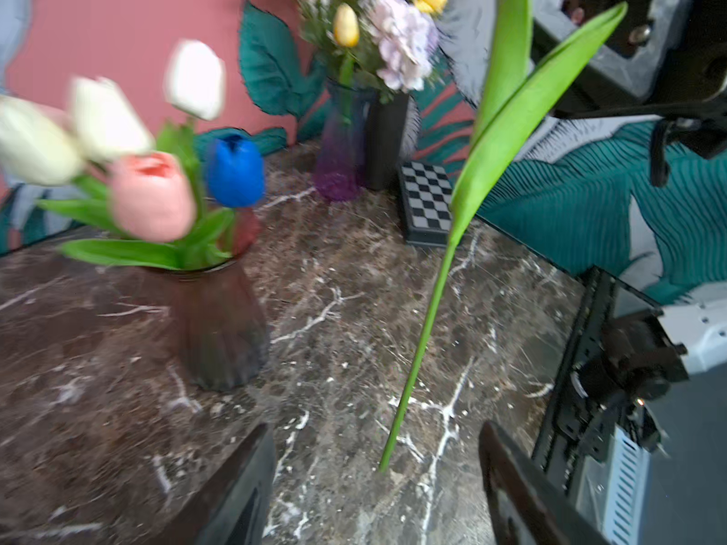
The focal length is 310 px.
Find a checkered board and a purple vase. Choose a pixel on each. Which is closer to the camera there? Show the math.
Checkered board: pixel (425, 188), depth: about 68.5 cm
Purple vase: pixel (338, 176), depth: about 62.2 cm
Comparison: 62.2 < 68.5
Answer: purple vase
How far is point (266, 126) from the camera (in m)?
0.715
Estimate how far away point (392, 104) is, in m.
0.581
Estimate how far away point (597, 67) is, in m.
0.141
